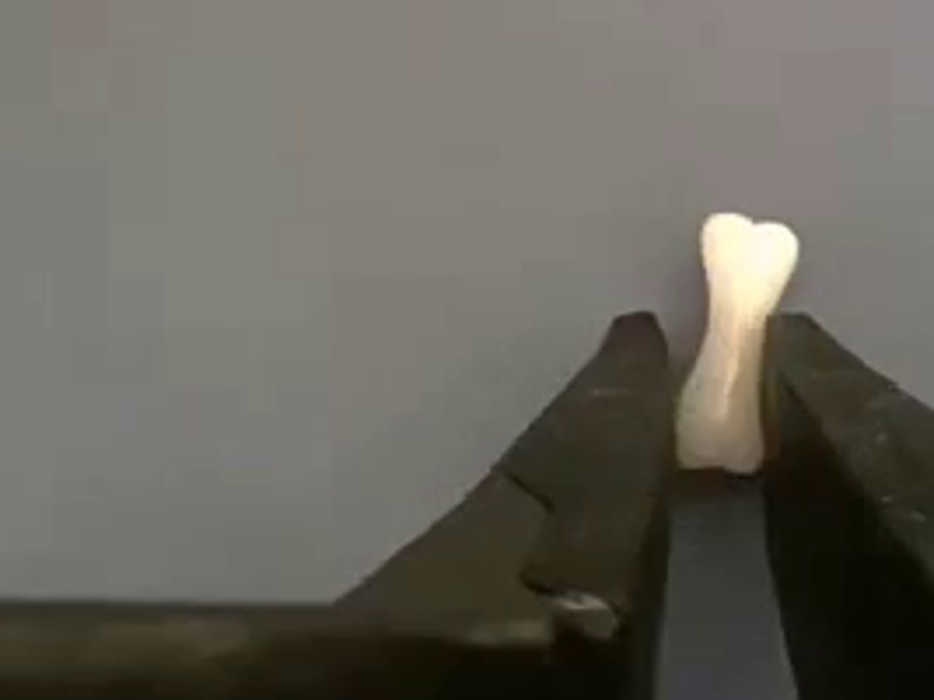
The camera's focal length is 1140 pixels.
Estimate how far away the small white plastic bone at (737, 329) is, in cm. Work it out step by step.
Physical size: about 2.3 cm
Endpoints: (718, 469), (753, 223)
Apparent size = sqrt((753 - 718)^2 + (469 - 223)^2) = 248 px
Distance from the camera = focal length * physical size / apparent size = 1140 * 2.3 / 248 = 10.6 cm
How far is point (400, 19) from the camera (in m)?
0.12
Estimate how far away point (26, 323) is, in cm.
11.1
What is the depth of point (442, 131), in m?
0.12
